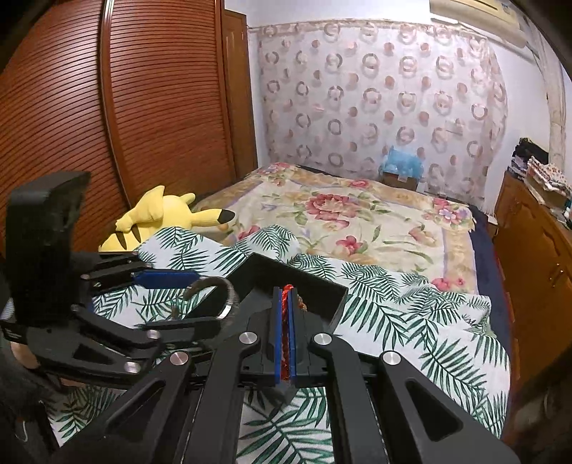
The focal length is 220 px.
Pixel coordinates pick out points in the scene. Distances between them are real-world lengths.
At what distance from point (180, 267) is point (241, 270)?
0.498ft

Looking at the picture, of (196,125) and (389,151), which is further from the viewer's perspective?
(389,151)

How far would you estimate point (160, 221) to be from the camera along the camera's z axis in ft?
2.174

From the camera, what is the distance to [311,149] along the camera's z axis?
2000 millimetres

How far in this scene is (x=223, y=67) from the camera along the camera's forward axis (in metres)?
0.964

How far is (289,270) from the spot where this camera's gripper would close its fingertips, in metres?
0.122

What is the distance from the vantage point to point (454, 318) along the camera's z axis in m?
0.338

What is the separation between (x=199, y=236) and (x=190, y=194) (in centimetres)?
58.7

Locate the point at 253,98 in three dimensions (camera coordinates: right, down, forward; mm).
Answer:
(-329, -1485, 1931)

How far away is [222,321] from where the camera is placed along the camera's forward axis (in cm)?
14.5

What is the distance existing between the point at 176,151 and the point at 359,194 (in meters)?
0.996

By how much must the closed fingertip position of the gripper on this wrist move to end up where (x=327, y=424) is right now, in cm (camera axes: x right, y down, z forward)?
(4.0, 13.9, 2.3)

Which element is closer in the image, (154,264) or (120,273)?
(120,273)

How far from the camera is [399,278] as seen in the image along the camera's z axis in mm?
633

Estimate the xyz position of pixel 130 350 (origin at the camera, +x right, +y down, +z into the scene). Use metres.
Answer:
(-0.086, 0.061, 0.089)

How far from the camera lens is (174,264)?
353mm

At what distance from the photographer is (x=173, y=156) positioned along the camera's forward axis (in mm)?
947

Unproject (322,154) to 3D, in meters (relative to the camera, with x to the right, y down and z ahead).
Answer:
(0.360, -0.826, 1.972)

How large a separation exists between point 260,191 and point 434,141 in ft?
4.861

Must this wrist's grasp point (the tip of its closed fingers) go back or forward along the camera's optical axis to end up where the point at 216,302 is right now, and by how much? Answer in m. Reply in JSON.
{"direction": "forward", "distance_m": 0.107}

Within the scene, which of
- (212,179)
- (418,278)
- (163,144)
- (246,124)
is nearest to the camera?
(418,278)

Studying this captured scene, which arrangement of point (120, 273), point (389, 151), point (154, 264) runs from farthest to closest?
point (389, 151) > point (154, 264) > point (120, 273)

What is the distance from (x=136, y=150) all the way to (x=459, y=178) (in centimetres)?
220.9

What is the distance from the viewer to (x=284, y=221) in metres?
0.972

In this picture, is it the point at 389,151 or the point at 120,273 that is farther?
the point at 389,151

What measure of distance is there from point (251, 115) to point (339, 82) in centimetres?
97.8

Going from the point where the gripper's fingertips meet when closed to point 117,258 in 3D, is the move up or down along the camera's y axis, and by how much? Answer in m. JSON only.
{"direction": "up", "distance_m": 0.020}
